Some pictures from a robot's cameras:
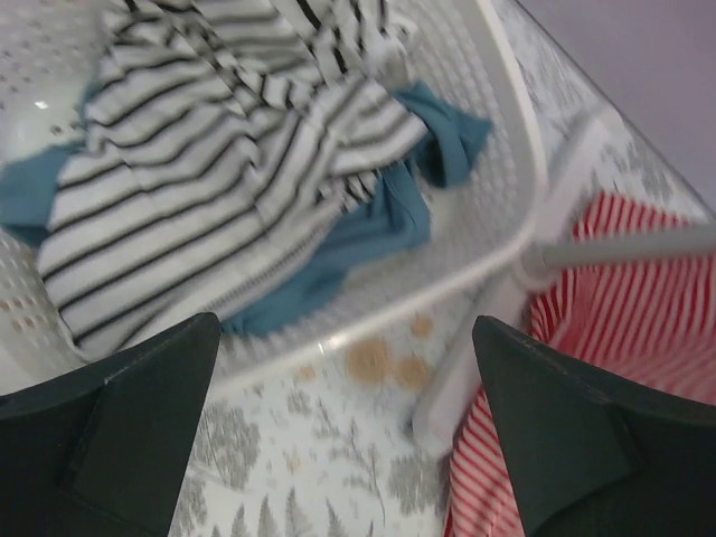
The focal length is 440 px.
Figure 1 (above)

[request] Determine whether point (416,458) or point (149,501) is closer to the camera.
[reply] point (149,501)
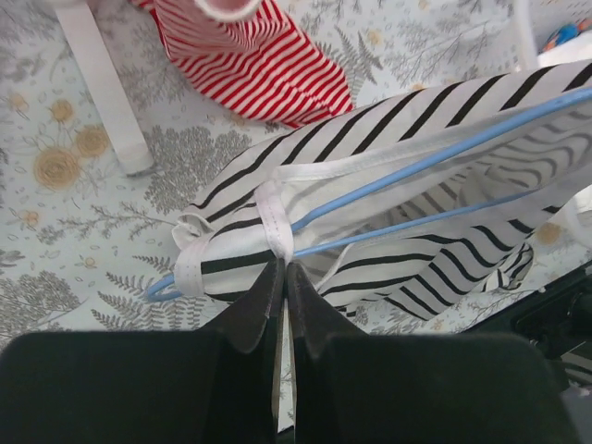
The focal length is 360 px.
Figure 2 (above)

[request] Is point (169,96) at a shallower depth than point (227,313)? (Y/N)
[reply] N
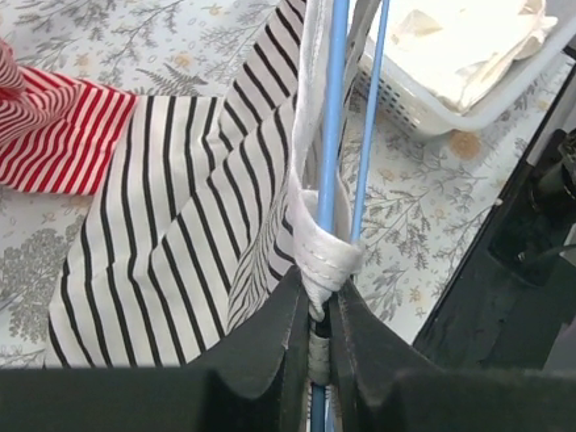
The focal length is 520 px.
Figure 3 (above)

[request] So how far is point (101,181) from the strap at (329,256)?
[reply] 39.6 cm
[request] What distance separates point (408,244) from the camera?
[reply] 51.7 cm
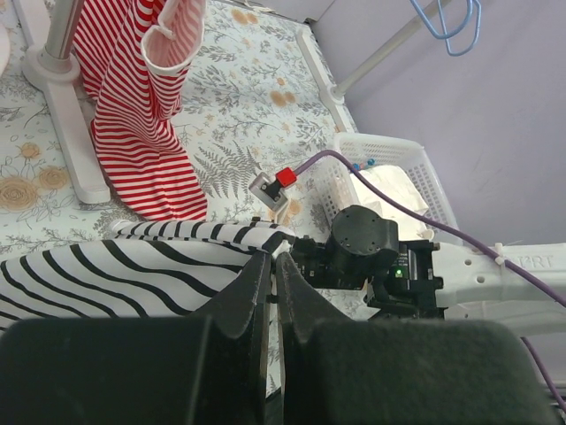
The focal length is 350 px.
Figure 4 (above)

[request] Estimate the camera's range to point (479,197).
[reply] 75.6 cm
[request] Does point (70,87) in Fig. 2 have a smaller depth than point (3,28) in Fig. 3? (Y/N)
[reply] Y
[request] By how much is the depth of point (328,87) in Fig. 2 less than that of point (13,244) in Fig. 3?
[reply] 7.4 cm
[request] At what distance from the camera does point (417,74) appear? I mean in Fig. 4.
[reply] 80.1 cm
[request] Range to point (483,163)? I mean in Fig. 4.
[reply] 74.1 cm
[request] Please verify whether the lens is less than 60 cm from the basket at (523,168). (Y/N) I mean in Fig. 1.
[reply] Y
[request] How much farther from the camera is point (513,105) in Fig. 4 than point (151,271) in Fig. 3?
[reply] 23.2 cm
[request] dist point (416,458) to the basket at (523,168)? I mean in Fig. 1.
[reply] 24.2 cm
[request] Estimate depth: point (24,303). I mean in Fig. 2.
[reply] 33.4 cm
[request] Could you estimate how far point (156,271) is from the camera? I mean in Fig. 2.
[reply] 35.8 cm
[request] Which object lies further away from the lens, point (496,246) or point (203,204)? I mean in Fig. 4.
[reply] point (203,204)
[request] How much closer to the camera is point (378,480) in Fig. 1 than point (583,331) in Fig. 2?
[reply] 9.8 cm
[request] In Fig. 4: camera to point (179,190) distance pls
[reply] 45.7 cm
